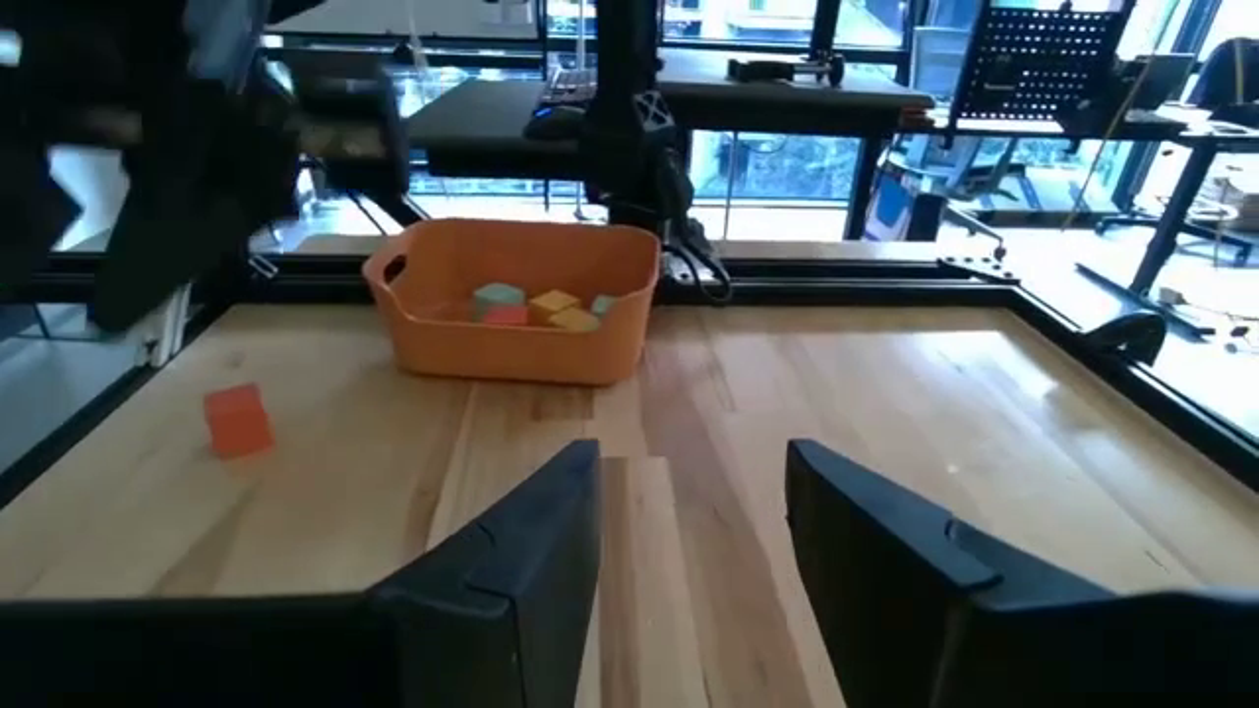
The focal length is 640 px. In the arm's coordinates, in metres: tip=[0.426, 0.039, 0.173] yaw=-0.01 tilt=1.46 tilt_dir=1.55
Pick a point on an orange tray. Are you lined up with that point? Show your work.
Orange tray: pixel (516, 337)
Where the gripper would land if it went straight down: below the image
Error right in the image ≈ -0.091 m
Error up in the image ≈ 0.307 m
Image right, in the arm's axes = (cos(yaw), sin(yaw)) = (cos(-0.01), sin(-0.01)) = (1.000, -0.010)
Image up, in the arm's axes = (-sin(yaw), cos(yaw)) = (0.010, 1.000)
Move = error right × image right + error up × image up = -0.091 × (1.000, -0.010) + 0.307 × (0.010, 1.000) = (-0.088, 0.308) m
New position = tip + move = (0.426, 0.039) + (-0.088, 0.308) = (0.338, 0.347) m
Distance to move = √((-0.088)² + 0.308²) = 0.320 m
Lined up (within 0.02 m)? 0.320 ≥ 0.02, so no
